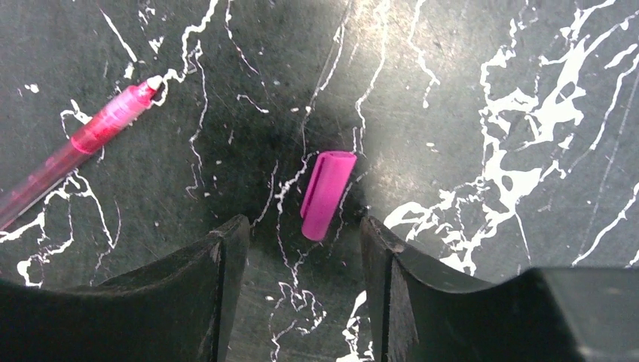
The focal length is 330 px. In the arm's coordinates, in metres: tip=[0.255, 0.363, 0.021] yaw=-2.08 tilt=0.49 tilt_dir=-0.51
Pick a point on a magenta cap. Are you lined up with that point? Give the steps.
Magenta cap: pixel (336, 161)
Where the gripper would land: (302, 222)
Gap right in the image ≈ 0.015 m
Gap up in the image ≈ 0.030 m
Image right, in the arm's axes = (cos(yaw), sin(yaw)) = (cos(-2.08), sin(-2.08)) = (-0.487, -0.873)
Image up, in the arm's axes = (-sin(yaw), cos(yaw)) = (0.873, -0.487)
Move = gap right * image right + gap up * image up = 0.015 * (-0.487, -0.873) + 0.030 * (0.873, -0.487) = (0.019, -0.028) m
Target = tip + move = (0.255, 0.363) + (0.019, -0.028) = (0.274, 0.335) m
Length of the move = sqrt(0.019^2 + (-0.028)^2) = 0.034 m
Lined up (within 0.02 m)? 0.034 >= 0.02, so no
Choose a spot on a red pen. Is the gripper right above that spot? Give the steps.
Red pen: pixel (127, 105)
Where the gripper would land: (302, 222)
Gap right in the image ≈ -0.063 m
Gap up in the image ≈ 0.054 m
Image right, in the arm's axes = (cos(yaw), sin(yaw)) = (cos(-2.08), sin(-2.08)) = (-0.487, -0.873)
Image up, in the arm's axes = (-sin(yaw), cos(yaw)) = (0.873, -0.487)
Move = gap right * image right + gap up * image up = -0.063 * (-0.487, -0.873) + 0.054 * (0.873, -0.487) = (0.078, 0.029) m
Target = tip + move = (0.255, 0.363) + (0.078, 0.029) = (0.333, 0.392) m
Length of the move = sqrt(0.078^2 + 0.029^2) = 0.083 m
Lined up (within 0.02 m)? 0.083 >= 0.02, so no
